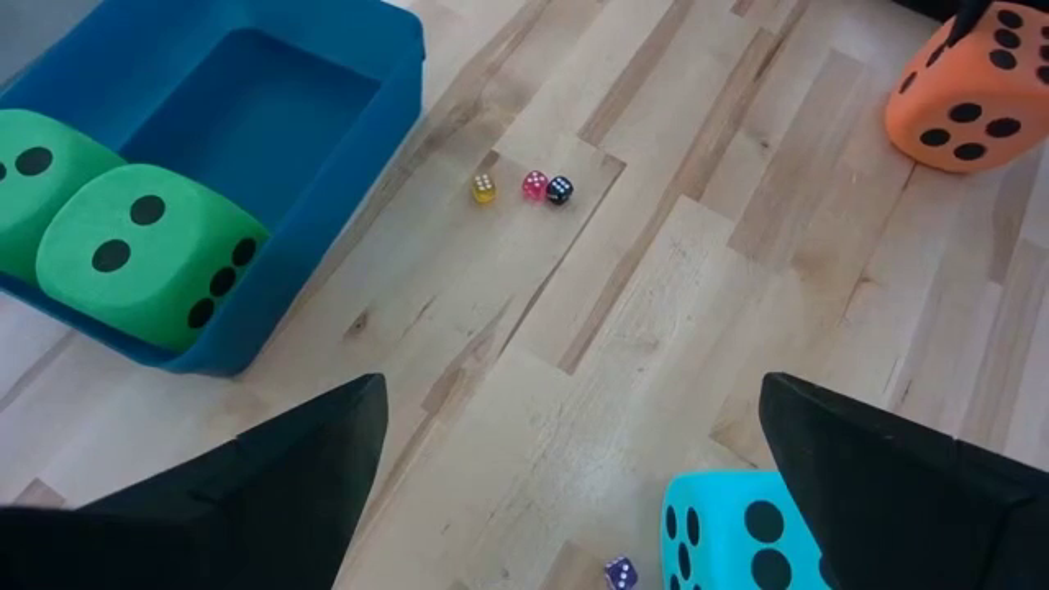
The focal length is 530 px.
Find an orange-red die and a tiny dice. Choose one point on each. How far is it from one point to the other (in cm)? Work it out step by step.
Orange-red die: at (967, 112), depth ≈ 34.9 cm
Tiny dice: at (482, 189), depth ≈ 35.7 cm
Gap in the image plane ≈ 32.7 cm
Depth gap = 35.7 - 34.9 = 0.8 cm
Straight-line distance = √(gap in the image plane² + depth gap²) = √(32.7² + 0.8²) = 32.7 cm
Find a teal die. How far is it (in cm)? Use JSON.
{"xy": [738, 541], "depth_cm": 22.2}
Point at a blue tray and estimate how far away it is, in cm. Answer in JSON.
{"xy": [249, 92], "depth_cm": 38.5}
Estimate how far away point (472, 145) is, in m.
0.381
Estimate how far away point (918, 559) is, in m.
0.070
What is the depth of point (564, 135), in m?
0.389
